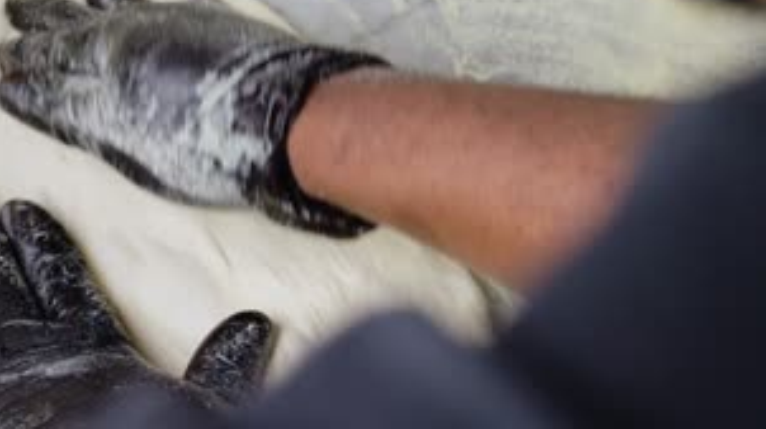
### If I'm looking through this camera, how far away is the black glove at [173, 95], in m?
0.981 metres.

